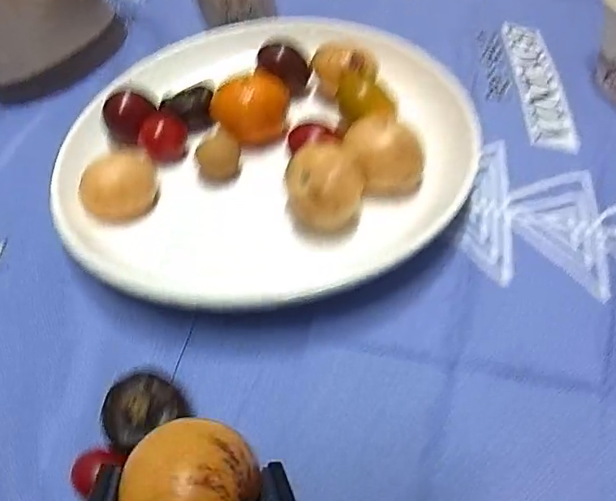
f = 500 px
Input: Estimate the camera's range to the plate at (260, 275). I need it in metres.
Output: Estimated at 0.252 m.
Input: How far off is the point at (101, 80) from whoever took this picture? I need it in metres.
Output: It's 0.417 m away.
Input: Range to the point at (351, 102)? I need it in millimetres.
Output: The camera is 289 mm from the point at (351, 102).
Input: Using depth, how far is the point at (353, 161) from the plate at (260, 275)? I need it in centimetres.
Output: Roughly 7.6 cm in a straight line.
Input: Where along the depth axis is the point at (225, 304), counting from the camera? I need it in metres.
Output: That's 0.211 m.
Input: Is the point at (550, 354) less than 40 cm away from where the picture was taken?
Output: yes
